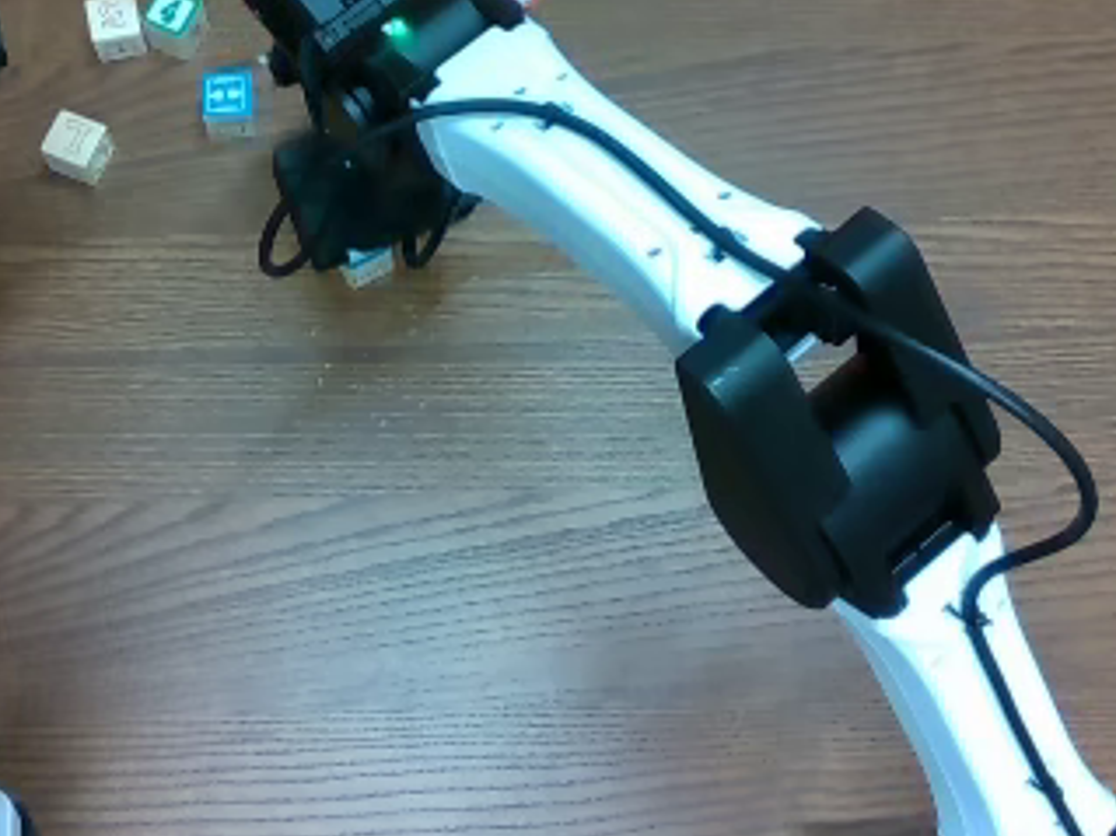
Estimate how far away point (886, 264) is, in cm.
53.7
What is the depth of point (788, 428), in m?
0.533
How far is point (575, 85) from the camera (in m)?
0.625
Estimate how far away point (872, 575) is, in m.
0.565
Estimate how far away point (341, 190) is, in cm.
82.2
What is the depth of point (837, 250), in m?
0.542
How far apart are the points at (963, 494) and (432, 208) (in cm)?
34.8
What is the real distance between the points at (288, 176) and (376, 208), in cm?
5.2
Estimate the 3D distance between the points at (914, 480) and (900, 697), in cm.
11.9
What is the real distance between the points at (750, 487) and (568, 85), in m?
0.175
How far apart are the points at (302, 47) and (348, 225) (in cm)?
11.2
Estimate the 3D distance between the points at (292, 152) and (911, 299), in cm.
38.2
